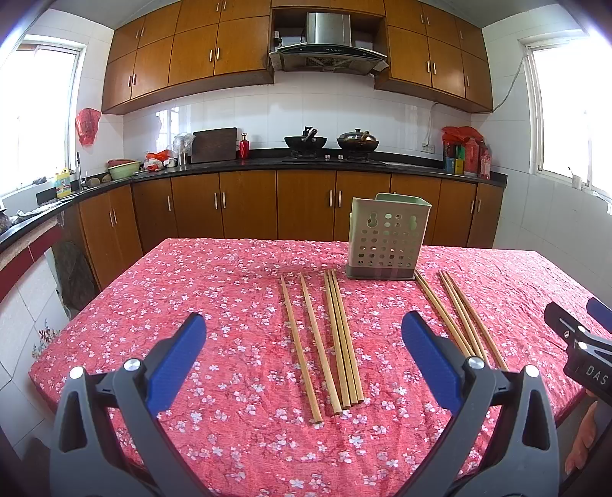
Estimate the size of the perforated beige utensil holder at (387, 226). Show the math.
Physical size ≈ 15.2 cm
Edges: (384, 279), (392, 193)
Size in pixels = √((392 - 384)² + (279 - 193)²) = 86 px
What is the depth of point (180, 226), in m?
1.51
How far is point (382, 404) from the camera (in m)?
0.18
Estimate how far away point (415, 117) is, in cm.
173.9
